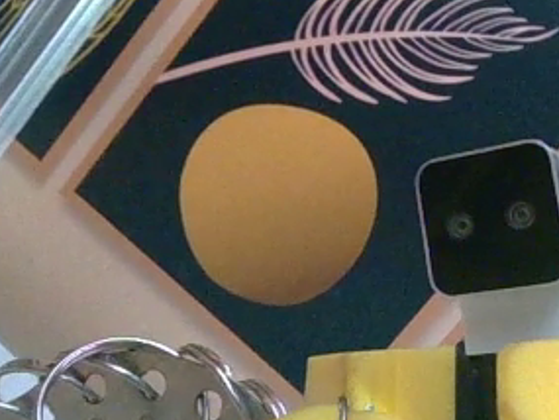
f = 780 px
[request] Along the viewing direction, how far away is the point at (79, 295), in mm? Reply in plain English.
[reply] Approximately 738 millimetres.
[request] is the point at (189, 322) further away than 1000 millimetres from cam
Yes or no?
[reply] No
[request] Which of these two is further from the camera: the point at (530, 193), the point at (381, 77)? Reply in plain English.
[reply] I think the point at (381, 77).
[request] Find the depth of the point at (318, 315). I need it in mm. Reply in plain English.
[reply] Estimated at 685 millimetres.
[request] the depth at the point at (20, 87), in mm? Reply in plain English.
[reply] Estimated at 705 millimetres.
